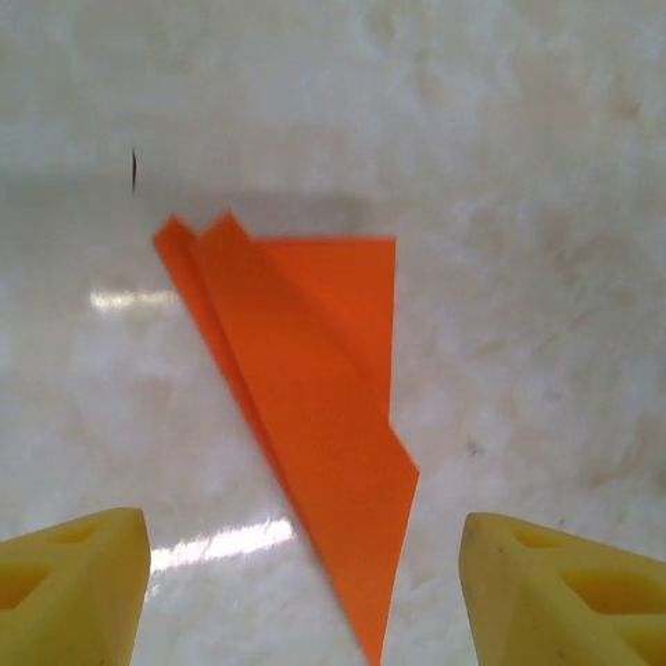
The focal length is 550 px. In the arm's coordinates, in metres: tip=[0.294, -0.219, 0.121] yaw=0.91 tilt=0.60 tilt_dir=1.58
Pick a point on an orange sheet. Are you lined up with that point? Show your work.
Orange sheet: at (290, 315)
Spot straight below the gripper: (159, 410)
Gap right in the picture ≈ 0.049 m
Gap up in the picture ≈ 0.032 m
Picture right, in the arm's axes = (cos(yaw), sin(yaw)) = (cos(0.91), sin(0.91)) = (0.614, 0.790)
Picture up, in the arm's axes = (-sin(yaw), cos(yaw)) = (-0.790, 0.614)
Move = gap right × picture right + gap up × picture up = 0.049 × (0.614, 0.790) + 0.032 × (-0.790, 0.614) = (0.005, 0.058) m
New position = tip + move = (0.294, -0.219) + (0.005, 0.058) = (0.299, -0.161) m
Length of the move = √(0.005² + 0.058²) = 0.058 m
Lined up (within 0.02 m)? 0.058 ≥ 0.02, so no
